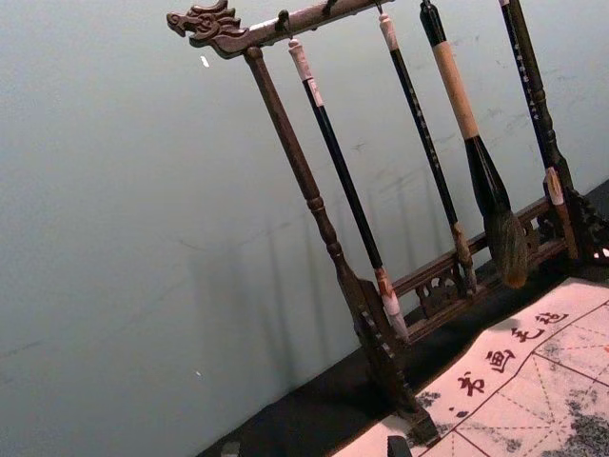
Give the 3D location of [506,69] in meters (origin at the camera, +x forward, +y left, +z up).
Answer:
(0.445, -0.240, 0.184)

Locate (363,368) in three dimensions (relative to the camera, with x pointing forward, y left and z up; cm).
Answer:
(32.1, -4.9, -12.5)

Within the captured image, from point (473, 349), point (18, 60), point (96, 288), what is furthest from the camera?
point (96, 288)

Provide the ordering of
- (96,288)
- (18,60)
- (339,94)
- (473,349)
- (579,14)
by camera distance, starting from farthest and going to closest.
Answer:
(579,14) → (339,94) → (96,288) → (18,60) → (473,349)

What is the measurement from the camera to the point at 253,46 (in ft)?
0.742

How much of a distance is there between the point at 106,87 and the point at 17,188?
11.2cm

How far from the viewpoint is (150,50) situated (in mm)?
324

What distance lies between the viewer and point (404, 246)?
1.373 ft

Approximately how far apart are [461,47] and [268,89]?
0.974 feet

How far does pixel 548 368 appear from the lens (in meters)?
0.221

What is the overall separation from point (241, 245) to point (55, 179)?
17.1 cm

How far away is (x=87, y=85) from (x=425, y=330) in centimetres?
33.7

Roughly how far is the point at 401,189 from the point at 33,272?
0.362m

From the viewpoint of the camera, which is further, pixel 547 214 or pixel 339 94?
pixel 339 94

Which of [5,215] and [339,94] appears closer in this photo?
[5,215]

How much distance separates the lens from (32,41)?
0.976ft

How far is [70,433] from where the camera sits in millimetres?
354

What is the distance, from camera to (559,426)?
0.633 feet

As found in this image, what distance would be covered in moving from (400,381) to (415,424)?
2.6 cm

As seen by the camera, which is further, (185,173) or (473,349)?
(185,173)

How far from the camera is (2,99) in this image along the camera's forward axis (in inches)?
11.71

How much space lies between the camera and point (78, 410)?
35.4 centimetres

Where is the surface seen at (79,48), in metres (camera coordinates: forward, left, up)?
(0.308, 0.188, 0.145)
